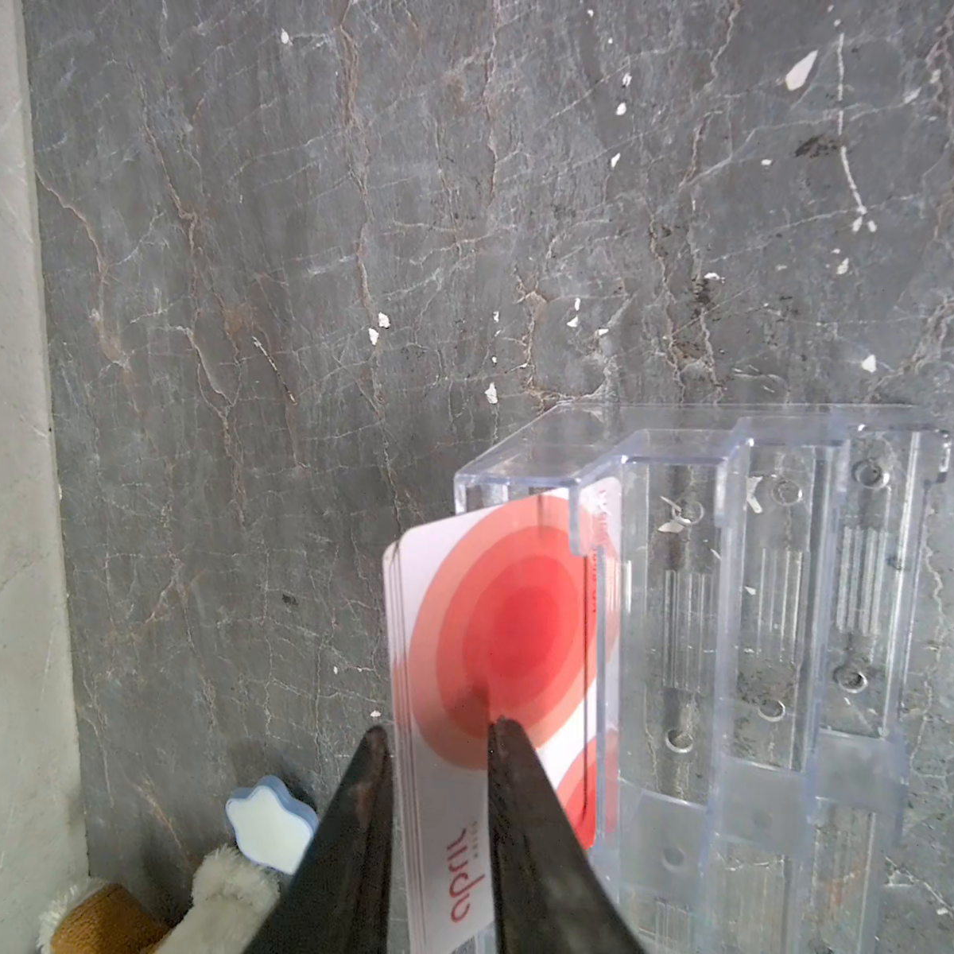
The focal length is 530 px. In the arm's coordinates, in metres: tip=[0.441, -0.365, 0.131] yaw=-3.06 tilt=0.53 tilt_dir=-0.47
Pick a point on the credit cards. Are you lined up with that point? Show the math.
Credit cards: at (504, 610)
Going straight down, the gripper lands at: (449, 742)
Gap right in the image ≈ 0.006 m
Gap up in the image ≈ 0.020 m
Image right, in the arm's axes = (cos(yaw), sin(yaw)) = (cos(-3.06), sin(-3.06)) = (-0.997, -0.082)
Image up, in the arm's axes = (-sin(yaw), cos(yaw)) = (0.082, -0.997)
Move = gap right × image right + gap up × image up = 0.006 × (-0.997, -0.082) + 0.020 × (0.082, -0.997) = (-0.004, -0.020) m
Goal = tip + move = (0.441, -0.365) + (-0.004, -0.020) = (0.437, -0.385) m
Distance to move = √((-0.004)² + (-0.020)²) = 0.02040 m
Lined up (within 0.02 m)? 0.02040 ≥ 0.02, so no
